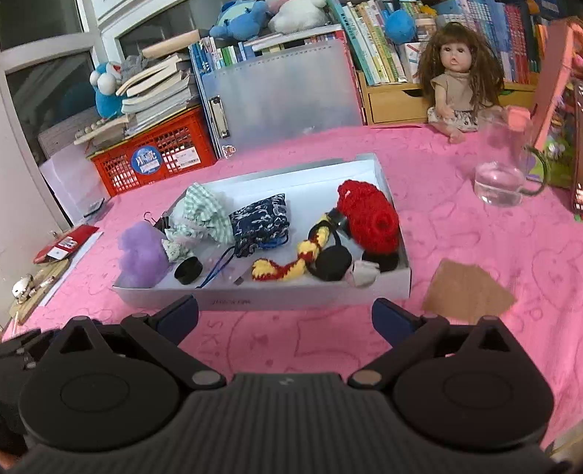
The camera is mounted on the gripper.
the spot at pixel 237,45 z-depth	508 millimeters
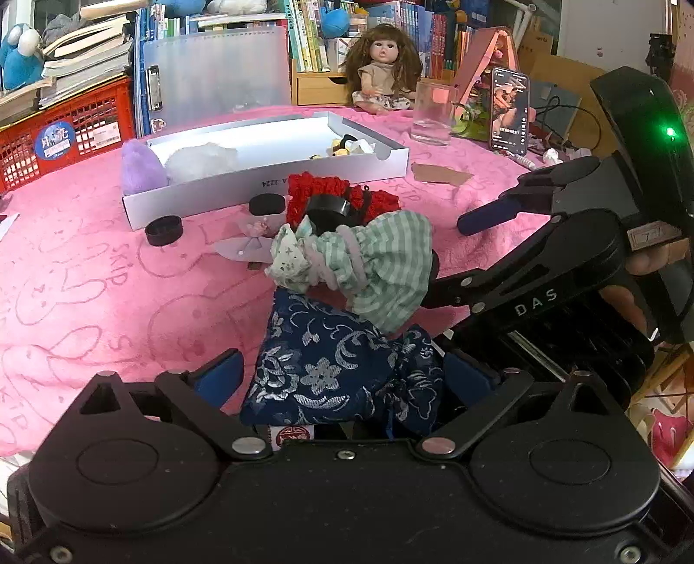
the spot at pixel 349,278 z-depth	174 millimeters
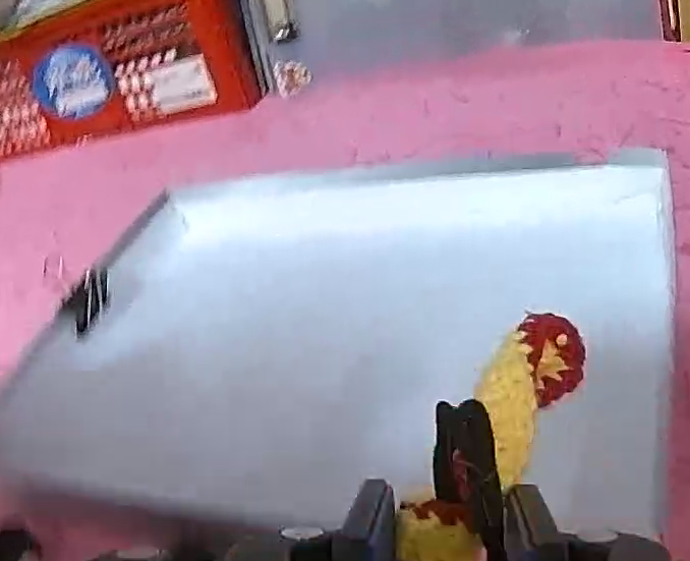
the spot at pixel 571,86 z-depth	513 millimeters
